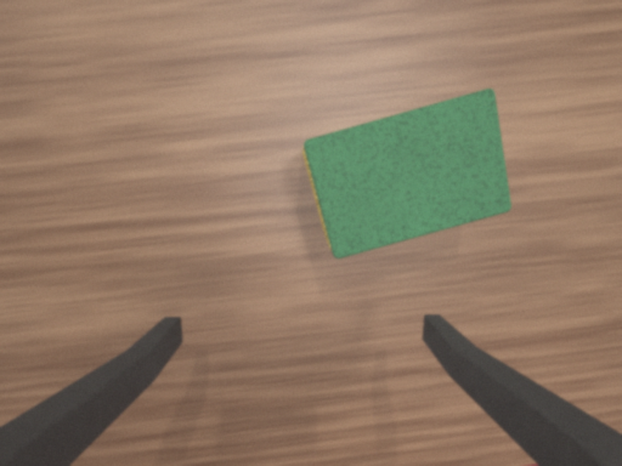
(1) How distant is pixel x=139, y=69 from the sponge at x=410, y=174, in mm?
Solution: 148 mm
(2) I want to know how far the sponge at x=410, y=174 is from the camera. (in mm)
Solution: 134 mm
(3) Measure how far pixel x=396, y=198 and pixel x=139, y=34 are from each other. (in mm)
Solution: 155 mm
